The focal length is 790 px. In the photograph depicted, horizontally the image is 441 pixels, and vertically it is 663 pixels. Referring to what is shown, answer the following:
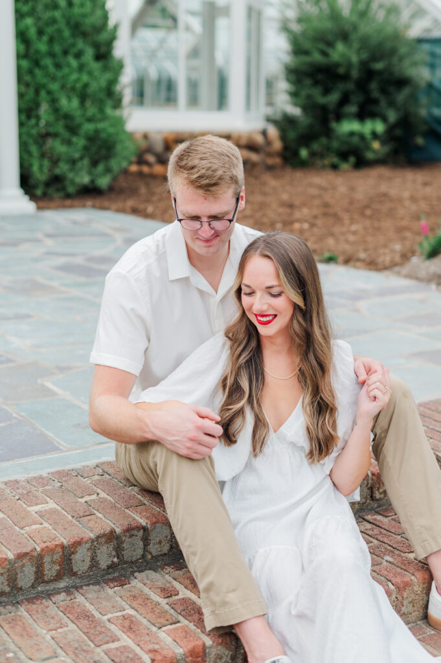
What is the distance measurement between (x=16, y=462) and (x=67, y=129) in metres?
7.11

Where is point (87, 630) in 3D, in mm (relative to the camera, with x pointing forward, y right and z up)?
(1949, -329, -737)

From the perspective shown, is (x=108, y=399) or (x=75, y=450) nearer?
(x=108, y=399)

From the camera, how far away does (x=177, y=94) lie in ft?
39.3

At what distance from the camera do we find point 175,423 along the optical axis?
199 centimetres

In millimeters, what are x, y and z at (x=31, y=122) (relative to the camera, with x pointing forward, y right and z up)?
(8812, -2108, 2328)

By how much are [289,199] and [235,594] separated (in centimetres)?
737

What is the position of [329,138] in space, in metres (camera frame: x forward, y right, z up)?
(12.59, 1.73, 3.07)

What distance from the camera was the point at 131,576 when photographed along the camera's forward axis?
87.7 inches

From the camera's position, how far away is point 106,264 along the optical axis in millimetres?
5867

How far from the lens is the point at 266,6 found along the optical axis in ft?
44.3

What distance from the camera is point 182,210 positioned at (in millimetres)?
2209

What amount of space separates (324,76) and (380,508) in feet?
35.1

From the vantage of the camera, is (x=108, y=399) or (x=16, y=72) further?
(x=16, y=72)

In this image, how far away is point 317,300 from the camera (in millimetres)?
2260

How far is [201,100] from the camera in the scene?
12477 mm

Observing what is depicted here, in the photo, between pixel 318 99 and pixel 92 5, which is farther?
pixel 318 99

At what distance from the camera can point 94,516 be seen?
7.29 ft

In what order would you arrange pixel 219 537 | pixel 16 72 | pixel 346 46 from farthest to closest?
pixel 346 46
pixel 16 72
pixel 219 537

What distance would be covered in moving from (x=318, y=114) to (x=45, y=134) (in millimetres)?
5055

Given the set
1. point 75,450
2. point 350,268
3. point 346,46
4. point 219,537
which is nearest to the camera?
point 219,537

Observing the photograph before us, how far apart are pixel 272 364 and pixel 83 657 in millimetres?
931

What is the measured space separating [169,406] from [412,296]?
3.47 meters
